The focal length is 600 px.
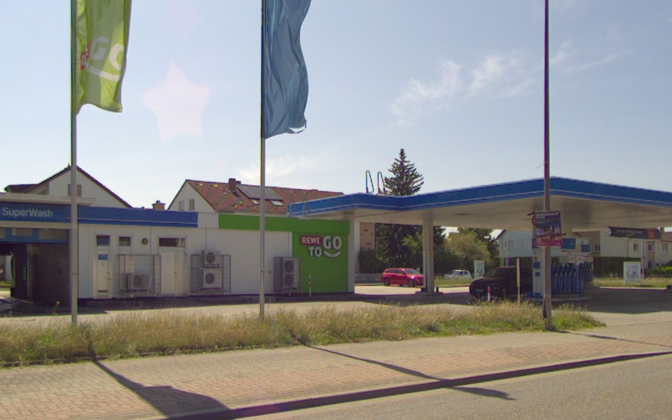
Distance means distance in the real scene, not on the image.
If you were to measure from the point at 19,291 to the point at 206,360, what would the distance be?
83.9 ft

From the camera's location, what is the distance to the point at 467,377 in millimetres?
8763

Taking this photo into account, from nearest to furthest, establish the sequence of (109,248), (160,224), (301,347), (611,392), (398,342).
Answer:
(611,392) < (301,347) < (398,342) < (109,248) < (160,224)

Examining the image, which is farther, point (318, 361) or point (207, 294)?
point (207, 294)

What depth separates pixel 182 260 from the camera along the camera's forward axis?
26586 mm

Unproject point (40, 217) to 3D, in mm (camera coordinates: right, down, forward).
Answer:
(-11796, 221, 22593)

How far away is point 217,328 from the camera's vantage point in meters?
10.6

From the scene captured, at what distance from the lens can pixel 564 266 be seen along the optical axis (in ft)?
108

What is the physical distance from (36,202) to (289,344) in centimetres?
1642

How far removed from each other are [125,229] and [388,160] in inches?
2220

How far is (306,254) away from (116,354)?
73.0 ft

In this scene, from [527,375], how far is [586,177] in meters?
21.2

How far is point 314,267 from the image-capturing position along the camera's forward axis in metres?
31.5

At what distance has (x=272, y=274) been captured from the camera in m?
29.6

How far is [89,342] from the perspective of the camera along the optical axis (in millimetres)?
9043

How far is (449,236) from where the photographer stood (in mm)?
78101

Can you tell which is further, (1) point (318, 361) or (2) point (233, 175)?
(2) point (233, 175)

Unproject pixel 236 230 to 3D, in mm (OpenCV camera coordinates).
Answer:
(-4828, 919, 28533)

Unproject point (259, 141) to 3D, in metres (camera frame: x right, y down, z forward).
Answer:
(-1.67, -1.40, 12.84)

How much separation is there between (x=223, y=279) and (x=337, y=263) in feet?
23.0

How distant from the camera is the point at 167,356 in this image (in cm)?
903

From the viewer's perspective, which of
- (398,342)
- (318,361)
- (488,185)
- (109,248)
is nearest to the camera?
(318,361)

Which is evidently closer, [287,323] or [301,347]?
[301,347]
